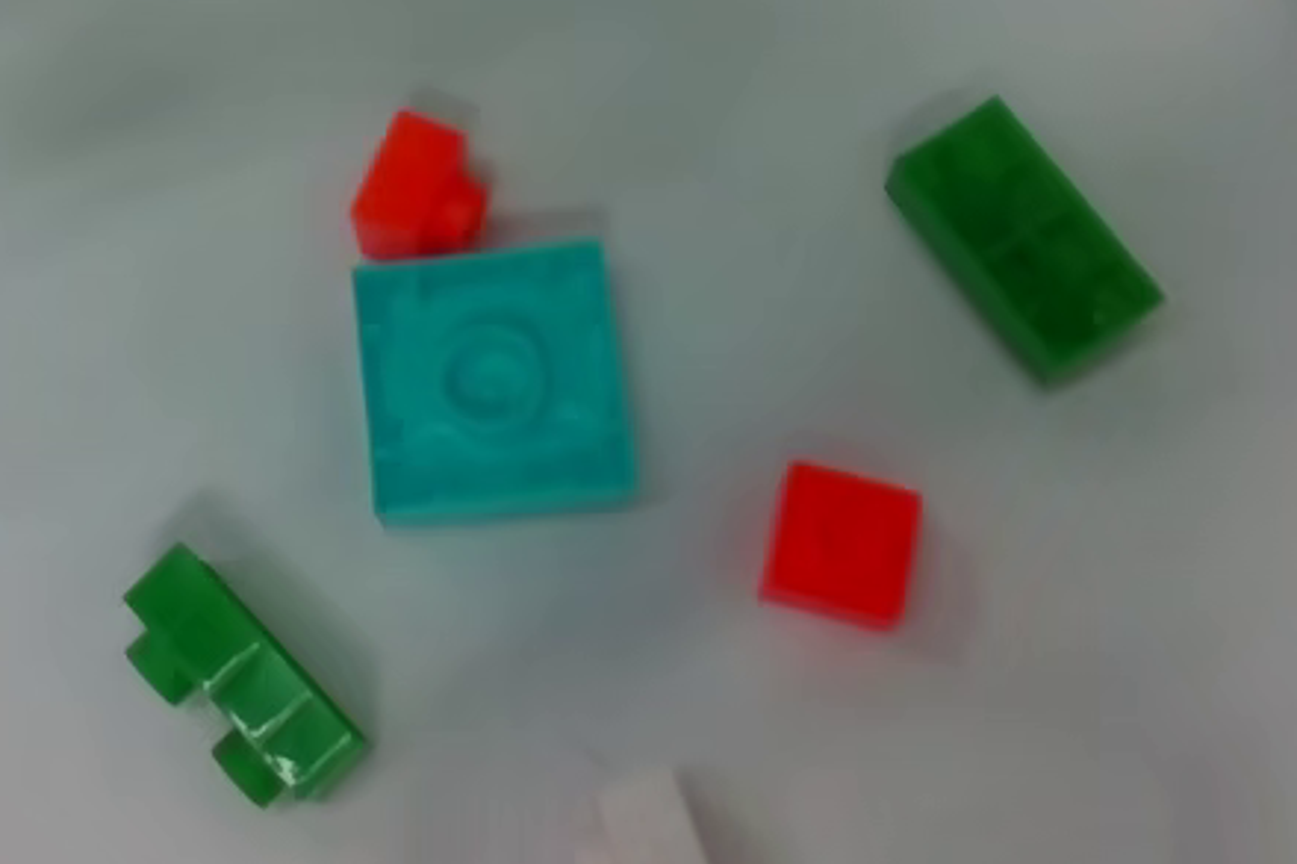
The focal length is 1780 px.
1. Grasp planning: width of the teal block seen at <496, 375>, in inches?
1.3 inches
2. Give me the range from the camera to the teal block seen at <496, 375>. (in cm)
21.8 centimetres
